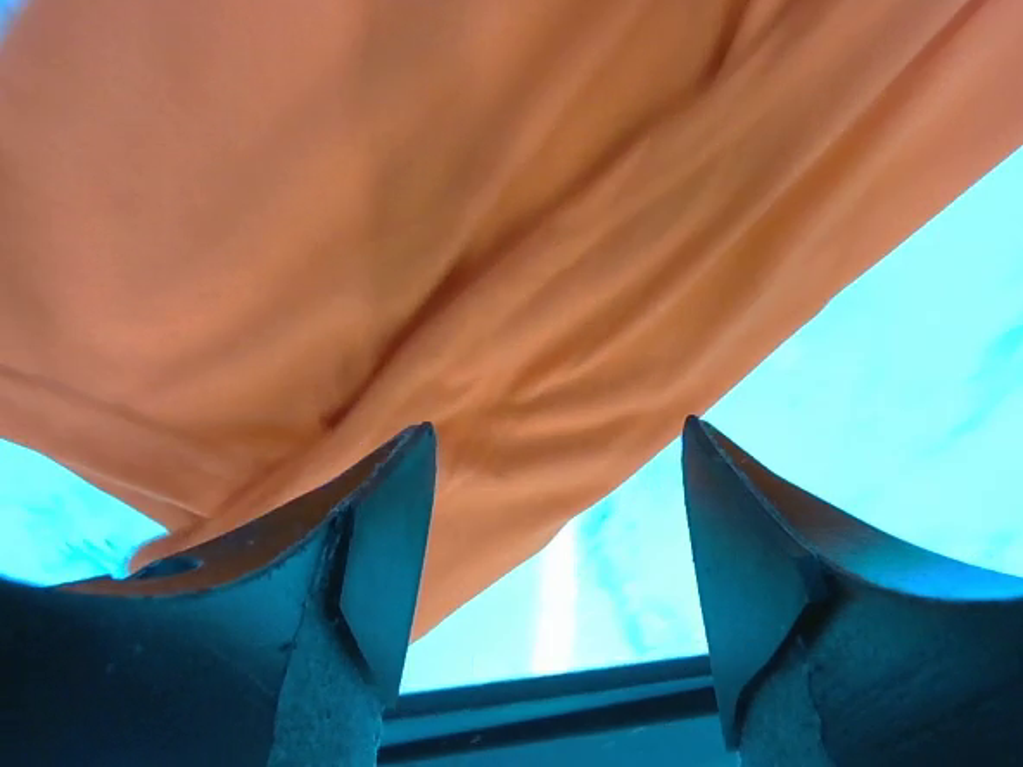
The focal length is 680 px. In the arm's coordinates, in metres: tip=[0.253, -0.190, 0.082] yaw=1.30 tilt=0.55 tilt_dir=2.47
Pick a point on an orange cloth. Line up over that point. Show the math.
Orange cloth: at (512, 192)
Spot straight below the gripper: (506, 334)
Gap right in the picture ≈ 0.003 m
Gap up in the picture ≈ 0.044 m
Picture right, in the arm's axes = (cos(yaw), sin(yaw)) = (cos(1.30), sin(1.30)) = (0.267, 0.964)
Picture up, in the arm's axes = (-sin(yaw), cos(yaw)) = (-0.964, 0.267)
Move = gap right × picture right + gap up × picture up = 0.003 × (0.267, 0.964) + 0.044 × (-0.964, 0.267) = (-0.042, 0.015) m
New position = tip + move = (0.253, -0.190) + (-0.042, 0.015) = (0.211, -0.175) m
Length of the move = √((-0.042)² + 0.015²) = 0.045 m
Lined up to begin with (within 0.02 m)? 0.045 ≥ 0.02, so no
